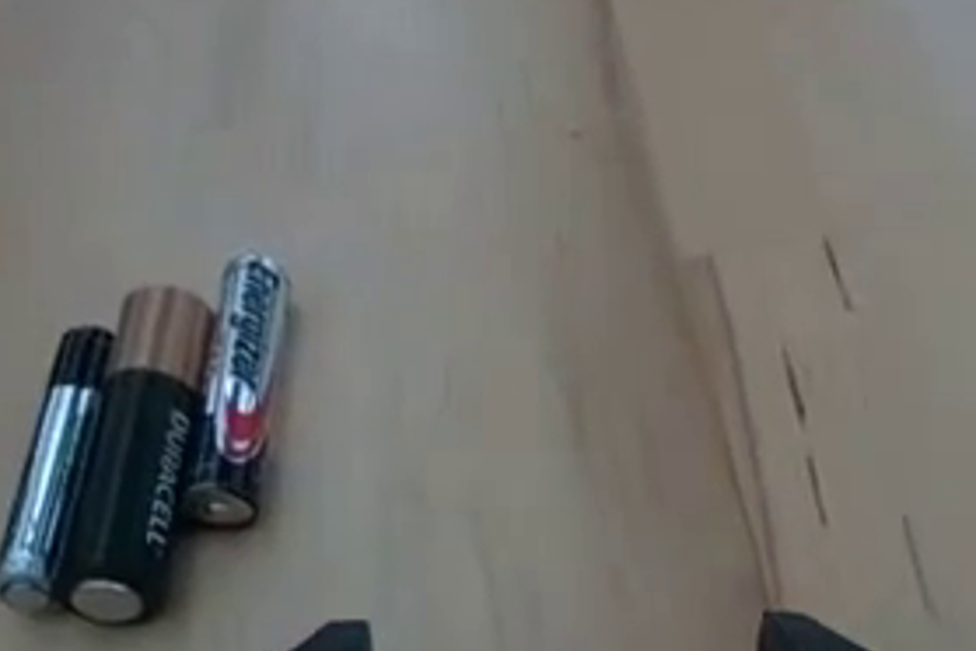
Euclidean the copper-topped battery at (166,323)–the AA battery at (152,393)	1.3cm.
